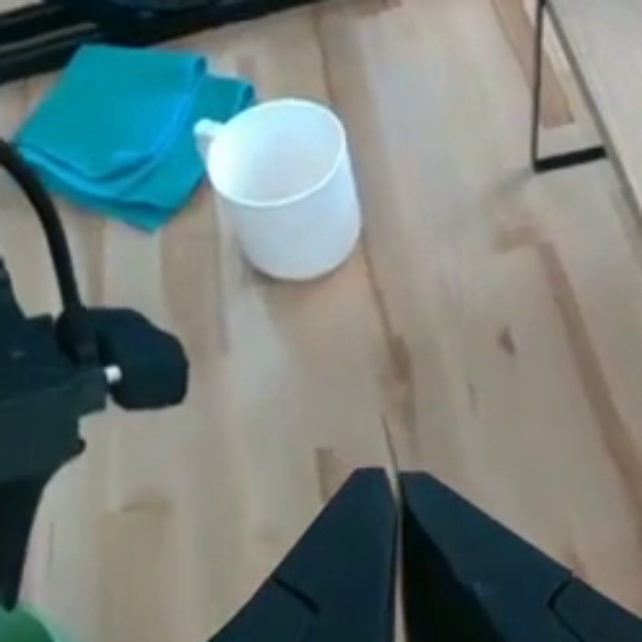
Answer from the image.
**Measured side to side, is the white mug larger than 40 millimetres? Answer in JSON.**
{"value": true}

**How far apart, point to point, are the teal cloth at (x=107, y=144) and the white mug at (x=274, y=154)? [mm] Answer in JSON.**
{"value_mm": 176}

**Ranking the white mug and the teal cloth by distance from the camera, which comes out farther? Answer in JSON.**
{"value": "teal cloth"}

